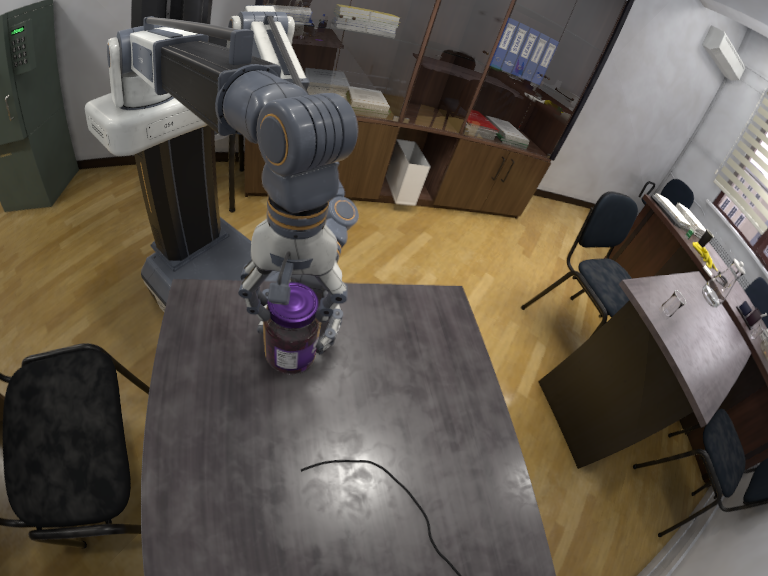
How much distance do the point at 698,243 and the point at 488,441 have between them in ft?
7.82

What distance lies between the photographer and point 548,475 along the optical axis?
48.15 inches

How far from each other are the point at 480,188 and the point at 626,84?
1.83 m

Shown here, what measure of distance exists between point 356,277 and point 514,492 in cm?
135.6

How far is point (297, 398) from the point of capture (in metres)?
0.49

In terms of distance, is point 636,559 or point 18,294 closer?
point 636,559

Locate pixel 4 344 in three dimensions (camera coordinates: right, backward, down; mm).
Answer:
(-1831, -871, 273)

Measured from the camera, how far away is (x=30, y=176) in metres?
1.23

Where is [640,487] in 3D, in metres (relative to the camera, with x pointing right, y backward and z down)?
(1.377, -1.227, 1.071)

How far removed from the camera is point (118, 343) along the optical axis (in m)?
1.13

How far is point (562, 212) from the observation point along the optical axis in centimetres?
291.0

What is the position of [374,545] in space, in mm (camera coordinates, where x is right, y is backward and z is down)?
(-13, -372, 353)

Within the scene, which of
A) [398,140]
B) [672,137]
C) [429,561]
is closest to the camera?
[429,561]

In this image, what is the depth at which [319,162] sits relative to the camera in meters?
0.25

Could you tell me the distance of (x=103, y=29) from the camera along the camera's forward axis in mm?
1107

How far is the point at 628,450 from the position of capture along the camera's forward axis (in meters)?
1.37

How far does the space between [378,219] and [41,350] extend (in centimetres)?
200.9

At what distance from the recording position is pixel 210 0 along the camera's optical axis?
62.0 cm

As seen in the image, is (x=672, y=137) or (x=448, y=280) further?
(x=672, y=137)

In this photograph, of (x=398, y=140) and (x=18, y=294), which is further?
(x=398, y=140)

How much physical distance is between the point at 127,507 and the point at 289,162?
1.29 m

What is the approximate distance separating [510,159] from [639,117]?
1.83m

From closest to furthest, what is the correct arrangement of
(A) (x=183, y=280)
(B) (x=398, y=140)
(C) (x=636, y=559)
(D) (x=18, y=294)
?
(A) (x=183, y=280) < (C) (x=636, y=559) < (D) (x=18, y=294) < (B) (x=398, y=140)
